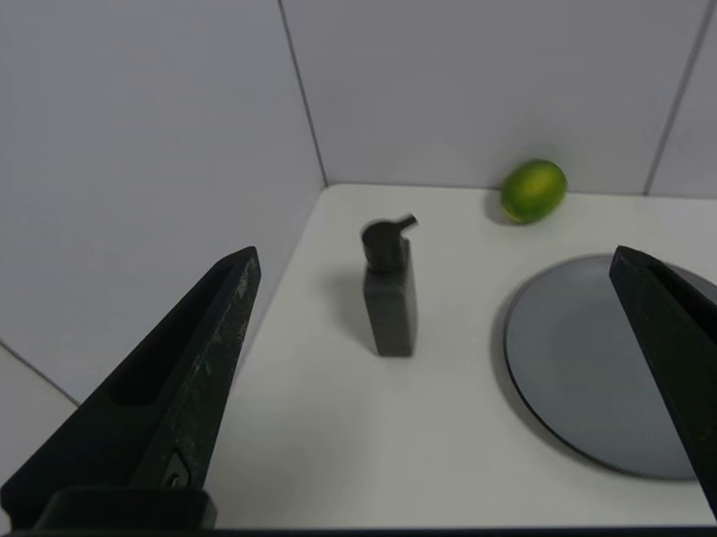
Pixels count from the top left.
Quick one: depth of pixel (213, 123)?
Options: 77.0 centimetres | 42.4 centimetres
42.4 centimetres
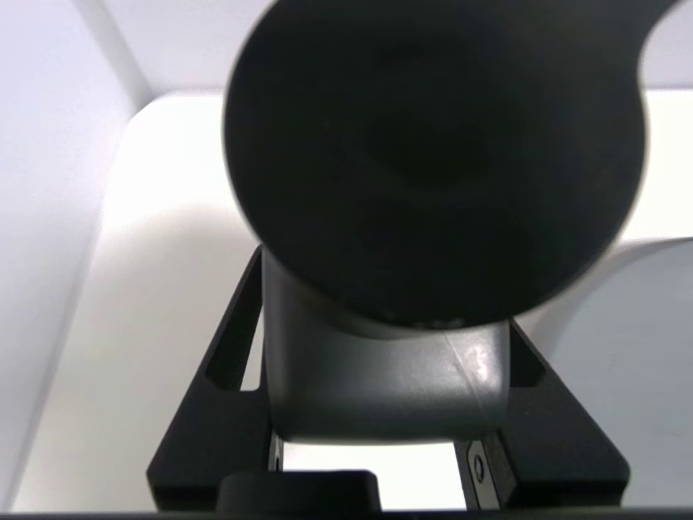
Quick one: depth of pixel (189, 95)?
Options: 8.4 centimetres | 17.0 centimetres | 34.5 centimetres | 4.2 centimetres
34.5 centimetres
